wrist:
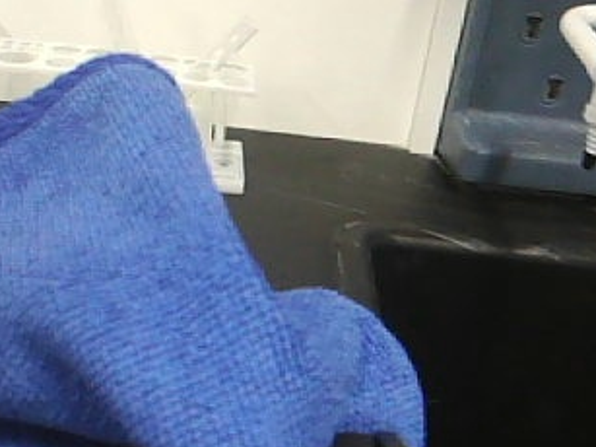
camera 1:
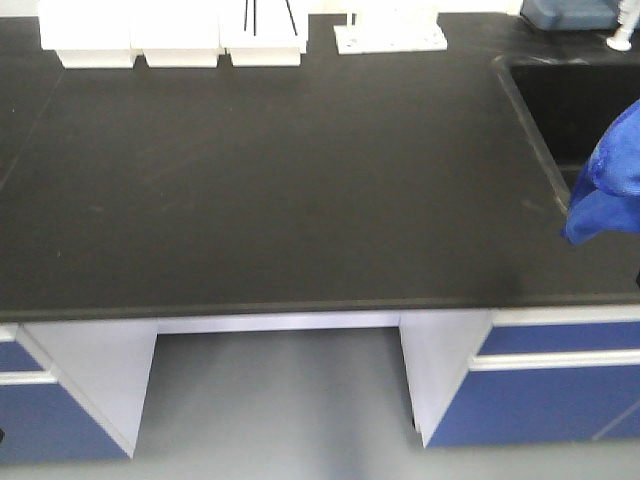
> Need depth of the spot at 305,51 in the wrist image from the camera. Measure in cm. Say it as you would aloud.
Ninety-three centimetres
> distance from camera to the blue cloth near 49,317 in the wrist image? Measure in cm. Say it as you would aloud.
Eleven centimetres
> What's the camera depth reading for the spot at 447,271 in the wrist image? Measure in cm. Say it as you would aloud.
Eighty centimetres
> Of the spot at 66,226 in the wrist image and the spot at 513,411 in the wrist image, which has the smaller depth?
The spot at 66,226 in the wrist image
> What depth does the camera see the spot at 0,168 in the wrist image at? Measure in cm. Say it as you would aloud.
Thirteen centimetres
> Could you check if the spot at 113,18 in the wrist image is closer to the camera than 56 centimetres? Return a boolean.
False
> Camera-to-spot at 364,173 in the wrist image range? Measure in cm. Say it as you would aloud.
Ninety centimetres
